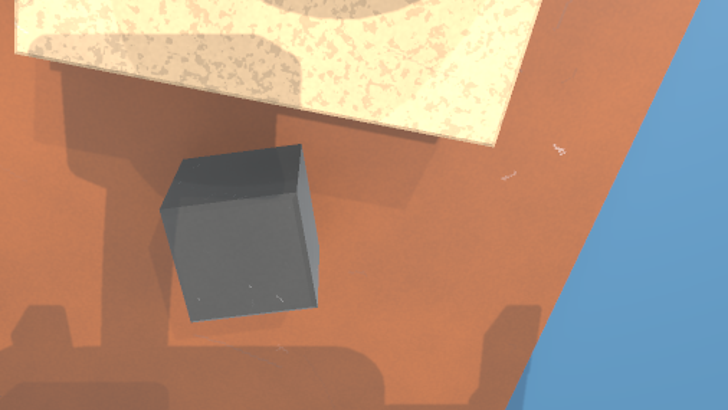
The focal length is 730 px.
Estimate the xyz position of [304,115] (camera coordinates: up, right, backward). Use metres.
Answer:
(0.019, -0.012, -0.152)

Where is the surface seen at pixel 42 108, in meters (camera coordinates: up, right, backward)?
(0.020, -0.066, -0.149)

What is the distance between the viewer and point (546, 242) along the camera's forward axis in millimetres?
168

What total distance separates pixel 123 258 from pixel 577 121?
0.105 meters

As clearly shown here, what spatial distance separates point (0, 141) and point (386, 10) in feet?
0.298

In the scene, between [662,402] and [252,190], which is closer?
[252,190]

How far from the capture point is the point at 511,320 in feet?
0.582

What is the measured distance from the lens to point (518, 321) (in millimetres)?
178

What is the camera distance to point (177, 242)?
13.5cm

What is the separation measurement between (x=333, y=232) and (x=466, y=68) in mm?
60

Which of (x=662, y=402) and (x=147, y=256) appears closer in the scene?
(x=147, y=256)

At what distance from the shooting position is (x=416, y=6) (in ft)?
0.368

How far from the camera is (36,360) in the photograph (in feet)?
0.583

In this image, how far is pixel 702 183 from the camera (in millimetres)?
164

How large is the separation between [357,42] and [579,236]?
80 millimetres

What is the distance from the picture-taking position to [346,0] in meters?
0.111

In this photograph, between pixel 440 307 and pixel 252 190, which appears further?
pixel 440 307

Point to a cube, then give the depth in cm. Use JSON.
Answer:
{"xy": [243, 233], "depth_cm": 13.5}
